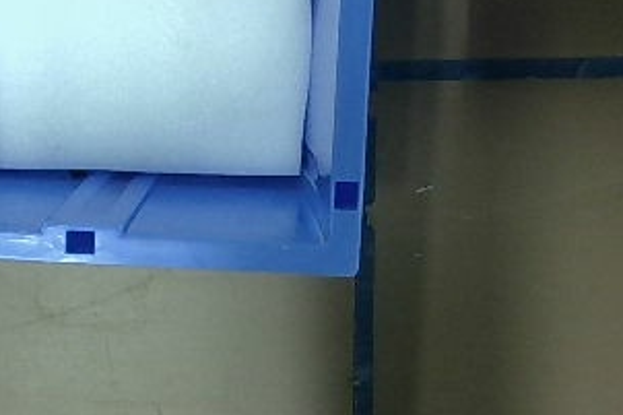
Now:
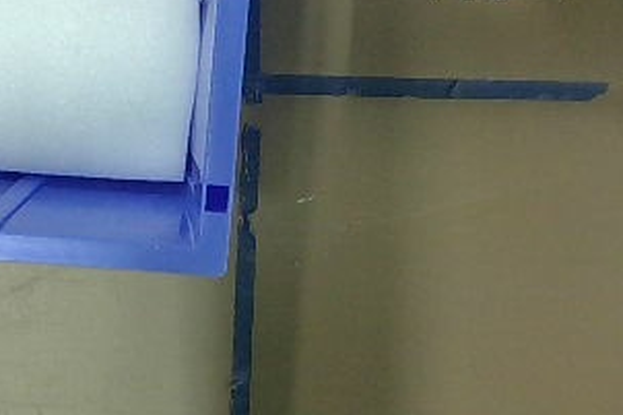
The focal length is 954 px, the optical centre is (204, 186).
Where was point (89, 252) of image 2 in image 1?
[215, 255]
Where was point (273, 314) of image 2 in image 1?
[394, 308]
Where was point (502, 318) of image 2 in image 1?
out of view
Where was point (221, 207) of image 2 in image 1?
[352, 204]
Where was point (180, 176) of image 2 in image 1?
[296, 170]
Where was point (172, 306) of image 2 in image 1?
[289, 302]
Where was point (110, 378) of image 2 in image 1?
[228, 377]
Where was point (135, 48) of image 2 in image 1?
[246, 41]
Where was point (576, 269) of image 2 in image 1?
out of view
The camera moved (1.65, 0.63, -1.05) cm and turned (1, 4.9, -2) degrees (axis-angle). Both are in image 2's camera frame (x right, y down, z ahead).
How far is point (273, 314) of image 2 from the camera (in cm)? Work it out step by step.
Same point in image 1: (394, 308)
Lens distortion: small
With the camera's turn undone = (394, 308) rotated by (-1, -4.9, 2) degrees = (306, 328)
Parallax in x = 306 − 273 = 33 px
Pixels from centre = 306 − 204 = 102 px
Depth = (focal length × move right − pixels from centre × move ahead) / parallax = (954 × 1.65 − 102 × (-1.05)) / 33 = (1574.1 − (-107.1)) / 33 = 1681.2 / 33 = 50.9 cm
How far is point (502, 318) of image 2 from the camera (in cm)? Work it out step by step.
Same point in image 1: out of view, so can't triangulate
Depth by eye ≈ 51.3 cm
